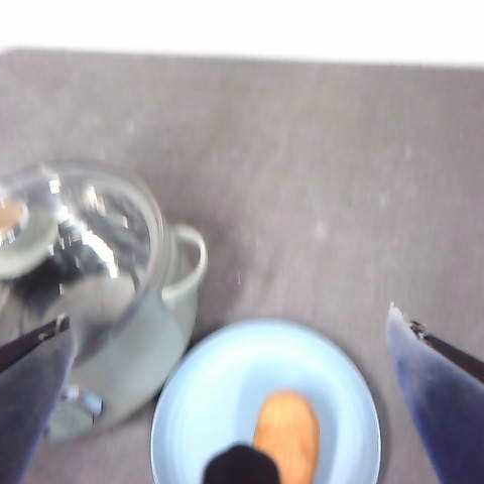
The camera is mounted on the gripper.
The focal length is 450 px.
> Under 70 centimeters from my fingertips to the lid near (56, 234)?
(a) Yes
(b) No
(a) Yes
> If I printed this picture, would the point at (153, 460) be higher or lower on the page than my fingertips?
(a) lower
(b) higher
(a) lower
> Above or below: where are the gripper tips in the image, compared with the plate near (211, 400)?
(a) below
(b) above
(b) above
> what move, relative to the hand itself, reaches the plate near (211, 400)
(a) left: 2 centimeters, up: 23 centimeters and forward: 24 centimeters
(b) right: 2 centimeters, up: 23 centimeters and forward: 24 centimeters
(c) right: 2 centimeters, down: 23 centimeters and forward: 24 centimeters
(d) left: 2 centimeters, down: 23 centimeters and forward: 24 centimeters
(d) left: 2 centimeters, down: 23 centimeters and forward: 24 centimeters
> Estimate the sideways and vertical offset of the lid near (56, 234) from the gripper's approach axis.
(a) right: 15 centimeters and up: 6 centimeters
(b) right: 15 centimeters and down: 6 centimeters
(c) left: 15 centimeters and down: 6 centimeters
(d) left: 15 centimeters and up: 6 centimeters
(c) left: 15 centimeters and down: 6 centimeters
